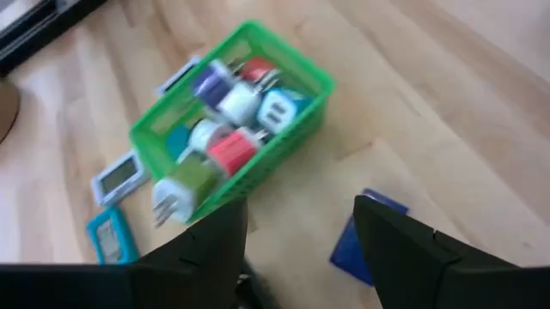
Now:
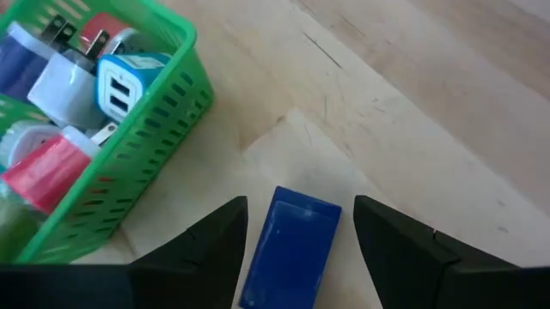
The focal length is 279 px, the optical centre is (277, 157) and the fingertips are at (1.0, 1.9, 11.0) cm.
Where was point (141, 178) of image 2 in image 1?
[268, 168]
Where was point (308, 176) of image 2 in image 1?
[385, 185]
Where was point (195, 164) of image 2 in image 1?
[303, 165]
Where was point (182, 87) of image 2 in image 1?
[313, 115]
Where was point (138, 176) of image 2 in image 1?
[267, 166]
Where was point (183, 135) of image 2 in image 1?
[298, 144]
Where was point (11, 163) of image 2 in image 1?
[208, 143]
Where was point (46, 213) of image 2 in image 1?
[228, 177]
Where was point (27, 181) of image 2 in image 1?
[222, 156]
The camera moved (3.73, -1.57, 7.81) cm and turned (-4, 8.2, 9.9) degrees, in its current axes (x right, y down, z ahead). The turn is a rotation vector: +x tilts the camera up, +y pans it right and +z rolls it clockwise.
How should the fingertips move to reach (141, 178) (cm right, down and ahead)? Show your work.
Match in image 1: (268, 168)
Lens distortion: small
Corrected for the turn = (268, 168) rotated by (4, -8.2, -9.9) degrees = (228, 153)
Shift in x = 228 - 141 = 87 px
Pixels from centre = 228 - 277 = -49 px
Depth = (focal length * move right - pixels from centre * move ahead) / shift = (279 * 3.73 - (-49) * 7.81) / 87 = (1040.67 - (-382.69)) / 87 = 1423.36 / 87 = 16.4 cm
Right of the camera = (x - centre x) * depth / focal length = (141 - 277) * 16.4 / 279 = -8.0 cm
Down from the camera = (y - centre y) * depth / focal length = (178 - 157) * 16.4 / 279 = 1.2 cm
Offset = (right, down, depth) - fingertips = (-8.0, 1.2, 16.4) - (1.0, 1.9, 11.0) = (-9.0, -0.7, 5.4) cm
Would closing now pinch that exact spot? no
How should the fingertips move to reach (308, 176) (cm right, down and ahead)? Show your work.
Match in image 1: (385, 185)
Lens distortion: small
Corrected for the turn = (385, 185) rotated by (4, -8.2, -9.9) degrees = (343, 150)
Shift in x = 343 - 308 = 35 px
Pixels from centre = 343 - 277 = 66 px
Depth = (focal length * move right - pixels from centre * move ahead) / shift = (279 * 3.73 - 66 * 7.81) / 35 = (1040.67 - 515.46) / 35 = 525.21 / 35 = 15.0 cm
Right of the camera = (x - centre x) * depth / focal length = (308 - 277) * 15.0 / 279 = 1.7 cm
Down from the camera = (y - centre y) * depth / focal length = (176 - 157) * 15.0 / 279 = 1.0 cm
Offset = (right, down, depth) - fingertips = (1.7, 1.0, 15.0) - (1.0, 1.9, 11.0) = (0.7, -0.9, 4.0) cm
Would closing now pinch that exact spot? no
